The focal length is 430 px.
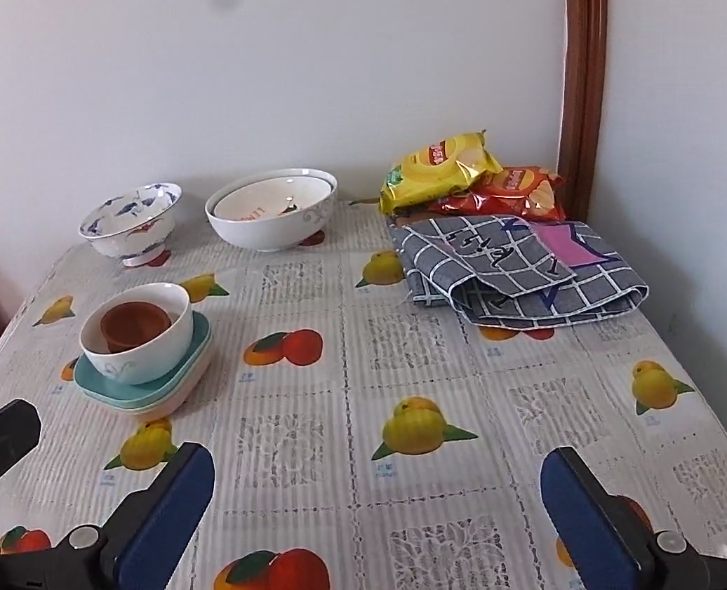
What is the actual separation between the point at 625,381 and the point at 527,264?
0.183m

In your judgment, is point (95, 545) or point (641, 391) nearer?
point (95, 545)

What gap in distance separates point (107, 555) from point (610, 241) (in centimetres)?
79.4

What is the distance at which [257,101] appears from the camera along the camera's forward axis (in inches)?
25.25

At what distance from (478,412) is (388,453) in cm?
8.9

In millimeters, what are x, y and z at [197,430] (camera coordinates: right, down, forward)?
(-152, 120, 358)

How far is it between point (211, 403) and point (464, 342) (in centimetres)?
25.6

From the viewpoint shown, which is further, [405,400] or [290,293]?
[290,293]

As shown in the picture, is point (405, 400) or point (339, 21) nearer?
point (405, 400)

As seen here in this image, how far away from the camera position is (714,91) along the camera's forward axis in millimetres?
364

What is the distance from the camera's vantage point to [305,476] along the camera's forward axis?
314 millimetres

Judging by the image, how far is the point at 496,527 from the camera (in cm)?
26.7

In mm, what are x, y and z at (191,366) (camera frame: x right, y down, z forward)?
(-161, 65, 379)

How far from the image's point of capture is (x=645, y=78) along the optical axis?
492 mm

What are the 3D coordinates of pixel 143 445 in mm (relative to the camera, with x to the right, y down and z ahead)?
(-205, 134, 346)

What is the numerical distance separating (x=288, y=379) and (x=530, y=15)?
0.686 m

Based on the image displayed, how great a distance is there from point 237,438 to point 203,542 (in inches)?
3.98

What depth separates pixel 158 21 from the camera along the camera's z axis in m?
0.533

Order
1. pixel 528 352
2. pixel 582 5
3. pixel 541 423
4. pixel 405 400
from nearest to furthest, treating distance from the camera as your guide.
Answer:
pixel 541 423, pixel 405 400, pixel 528 352, pixel 582 5

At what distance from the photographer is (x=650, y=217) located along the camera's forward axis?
55.5 centimetres

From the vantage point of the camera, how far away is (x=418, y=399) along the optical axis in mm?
374

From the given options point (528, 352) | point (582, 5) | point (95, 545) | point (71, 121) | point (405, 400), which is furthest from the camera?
point (71, 121)

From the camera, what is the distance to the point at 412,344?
0.431 meters
